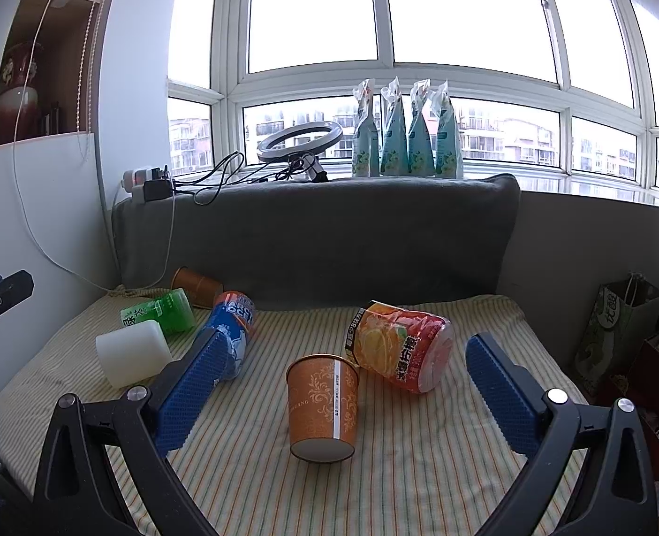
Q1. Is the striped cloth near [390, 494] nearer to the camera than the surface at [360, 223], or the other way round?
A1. the striped cloth near [390, 494]

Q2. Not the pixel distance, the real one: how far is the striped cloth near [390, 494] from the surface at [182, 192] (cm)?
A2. 57.9 cm

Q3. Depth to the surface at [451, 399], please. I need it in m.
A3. 0.256 m

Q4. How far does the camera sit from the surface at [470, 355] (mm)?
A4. 99 mm

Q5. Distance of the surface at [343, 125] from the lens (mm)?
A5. 1138 mm

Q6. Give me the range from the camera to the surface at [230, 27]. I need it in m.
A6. 0.928 m

